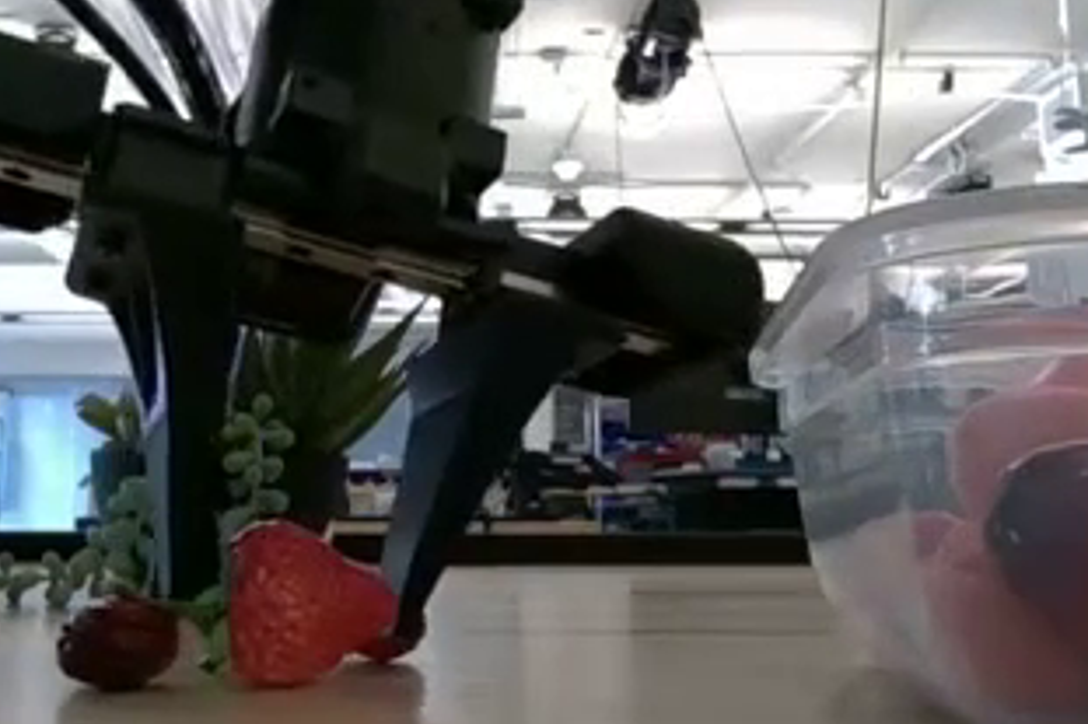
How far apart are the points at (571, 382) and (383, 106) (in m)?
0.100
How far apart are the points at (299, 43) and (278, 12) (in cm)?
1.4
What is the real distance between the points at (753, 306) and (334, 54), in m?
0.108
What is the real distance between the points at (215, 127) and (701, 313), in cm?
11.1
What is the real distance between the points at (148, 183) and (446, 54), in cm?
7.4
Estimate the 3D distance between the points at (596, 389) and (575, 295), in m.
0.047
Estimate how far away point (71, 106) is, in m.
0.207
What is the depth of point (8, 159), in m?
0.232
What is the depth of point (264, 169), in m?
0.235
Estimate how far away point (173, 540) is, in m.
0.219
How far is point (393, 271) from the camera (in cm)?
26.1
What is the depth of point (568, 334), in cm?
24.0
